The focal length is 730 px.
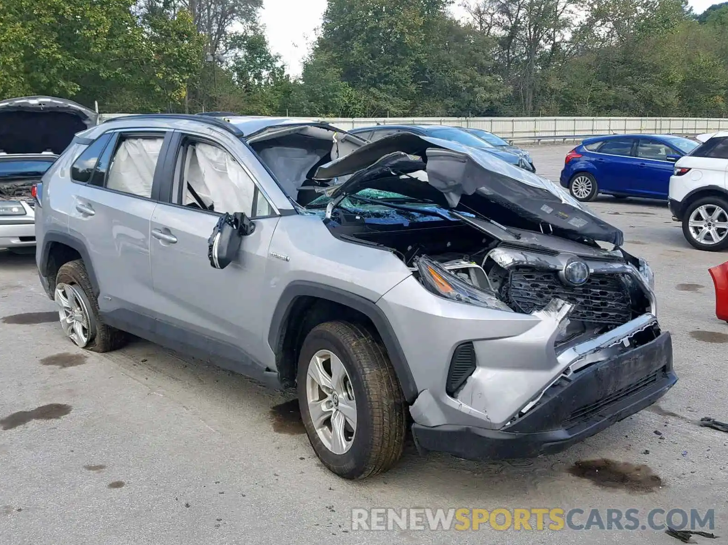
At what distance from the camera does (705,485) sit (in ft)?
12.1

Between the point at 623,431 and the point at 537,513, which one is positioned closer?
the point at 537,513

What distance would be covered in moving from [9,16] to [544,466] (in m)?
28.0

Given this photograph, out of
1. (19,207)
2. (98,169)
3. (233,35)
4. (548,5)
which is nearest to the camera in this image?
(98,169)

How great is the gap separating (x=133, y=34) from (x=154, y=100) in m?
3.48

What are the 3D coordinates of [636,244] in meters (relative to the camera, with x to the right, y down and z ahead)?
(3.93, -0.40, 10.56)

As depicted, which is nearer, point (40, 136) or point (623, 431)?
point (623, 431)

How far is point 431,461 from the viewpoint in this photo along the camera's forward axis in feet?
13.1

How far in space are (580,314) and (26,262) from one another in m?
8.19

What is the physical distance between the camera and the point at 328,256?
3.72 m

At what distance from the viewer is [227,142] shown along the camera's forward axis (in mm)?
4444

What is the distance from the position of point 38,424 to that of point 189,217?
1.59 meters

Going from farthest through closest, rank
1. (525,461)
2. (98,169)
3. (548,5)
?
(548,5)
(98,169)
(525,461)

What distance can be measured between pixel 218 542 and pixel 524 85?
56.0m

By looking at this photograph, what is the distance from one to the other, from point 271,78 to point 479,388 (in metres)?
42.6

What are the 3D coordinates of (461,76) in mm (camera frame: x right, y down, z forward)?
(6367, -12809, 47835)

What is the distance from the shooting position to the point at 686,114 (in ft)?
199

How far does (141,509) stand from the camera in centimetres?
350

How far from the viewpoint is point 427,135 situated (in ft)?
45.3

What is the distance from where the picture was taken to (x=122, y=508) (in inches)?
138

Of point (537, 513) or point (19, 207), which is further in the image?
point (19, 207)

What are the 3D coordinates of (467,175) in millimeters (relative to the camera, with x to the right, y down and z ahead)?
(535, -500, 3767)

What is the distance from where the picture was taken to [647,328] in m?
3.97
